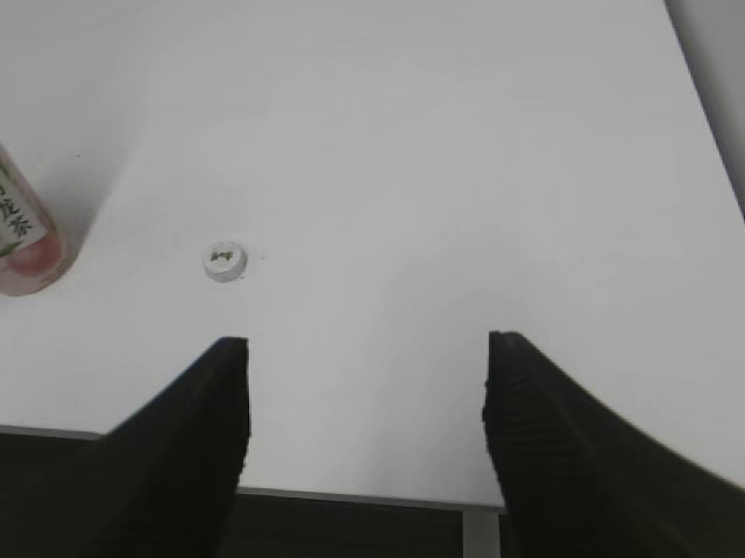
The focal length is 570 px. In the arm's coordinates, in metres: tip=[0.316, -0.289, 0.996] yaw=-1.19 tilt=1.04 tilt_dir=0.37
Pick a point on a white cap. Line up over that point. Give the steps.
White cap: pixel (226, 260)
Spot straight below the gripper: (356, 548)
Gap right in the picture ≈ -0.091 m
Gap up in the picture ≈ 0.181 m
Picture right, in the arm's axes = (cos(yaw), sin(yaw)) = (cos(-1.19), sin(-1.19)) = (0.372, -0.928)
Picture up, in the arm's axes = (-sin(yaw), cos(yaw)) = (0.928, 0.372)
Move = gap right × picture right + gap up × picture up = -0.091 × (0.372, -0.928) + 0.181 × (0.928, 0.372) = (0.134, 0.152) m
Target = tip + move = (0.316, -0.289) + (0.134, 0.152) = (0.450, -0.137) m
Length of the move = √(0.134² + 0.152²) = 0.203 m
Lined up before the move (within 0.02 m)? 0.203 ≥ 0.02, so no
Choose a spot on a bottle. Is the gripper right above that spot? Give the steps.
Bottle: pixel (35, 250)
Spot straight below the gripper: (356, 548)
Gap right in the picture ≈ -0.209 m
Gap up in the picture ≈ 0.175 m
Picture right, in the arm's axes = (cos(yaw), sin(yaw)) = (cos(-1.19), sin(-1.19)) = (0.372, -0.928)
Picture up, in the arm's axes = (-sin(yaw), cos(yaw)) = (0.928, 0.372)
Move = gap right × picture right + gap up × picture up = -0.209 × (0.372, -0.928) + 0.175 × (0.928, 0.372) = (0.085, 0.259) m
Target = tip + move = (0.316, -0.289) + (0.085, 0.259) = (0.401, -0.030) m
Length of the move = √(0.085² + 0.259²) = 0.273 m
Lined up (within 0.02 m)? 0.273 ≥ 0.02, so no
